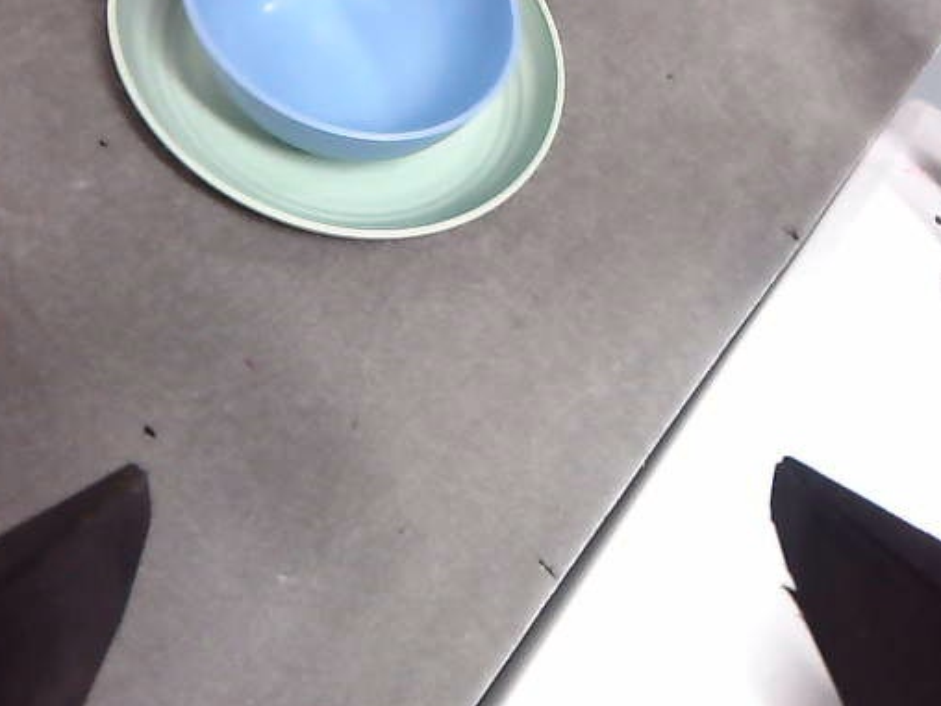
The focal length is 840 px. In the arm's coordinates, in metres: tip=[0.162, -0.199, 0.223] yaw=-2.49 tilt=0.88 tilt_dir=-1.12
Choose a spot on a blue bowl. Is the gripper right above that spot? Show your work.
Blue bowl: pixel (343, 4)
Going straight down, the gripper lands at: (331, 632)
Offset right in the picture ≈ -0.017 m
Offset up in the picture ≈ 0.273 m
Picture right, in the arm's axes = (cos(yaw), sin(yaw)) = (cos(-2.49), sin(-2.49)) = (-0.795, -0.606)
Picture up, in the arm's axes = (-sin(yaw), cos(yaw)) = (0.606, -0.795)
Move = offset right × picture right + offset up × picture up = -0.017 × (-0.795, -0.606) + 0.273 × (0.606, -0.795) = (0.179, -0.207) m
Target = tip + move = (0.162, -0.199) + (0.179, -0.207) = (0.341, -0.406) m
Length of the move = √(0.179² + (-0.207)²) = 0.274 m
Lined up (within 0.02 m)? 0.274 ≥ 0.02, so no
